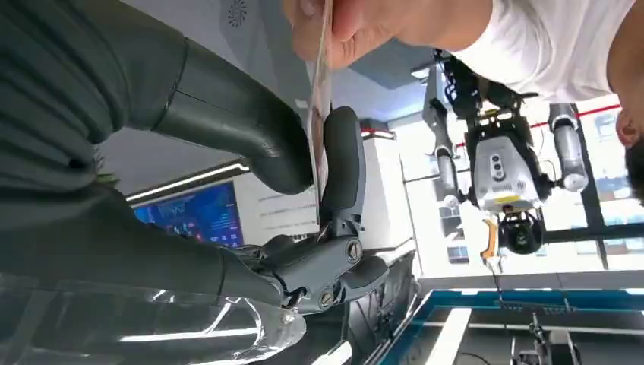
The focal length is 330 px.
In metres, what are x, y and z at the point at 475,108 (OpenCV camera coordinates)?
(0.867, -0.435, 1.856)

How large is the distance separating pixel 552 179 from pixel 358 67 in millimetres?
2196

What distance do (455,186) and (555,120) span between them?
595mm

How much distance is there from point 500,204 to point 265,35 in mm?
1453

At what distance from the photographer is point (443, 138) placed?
77.61 inches

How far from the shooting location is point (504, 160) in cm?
169.6

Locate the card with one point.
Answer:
[322,115]

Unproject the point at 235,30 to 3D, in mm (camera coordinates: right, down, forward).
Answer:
(-303, -539, 1143)

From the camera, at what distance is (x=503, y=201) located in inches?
67.93

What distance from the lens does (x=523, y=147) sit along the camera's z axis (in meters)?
1.702

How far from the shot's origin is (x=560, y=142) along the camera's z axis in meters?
1.604

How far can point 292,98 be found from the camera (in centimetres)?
110.8

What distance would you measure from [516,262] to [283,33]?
5.786 metres

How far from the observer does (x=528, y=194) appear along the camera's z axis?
1.663 meters

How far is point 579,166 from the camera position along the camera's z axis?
155.8 centimetres
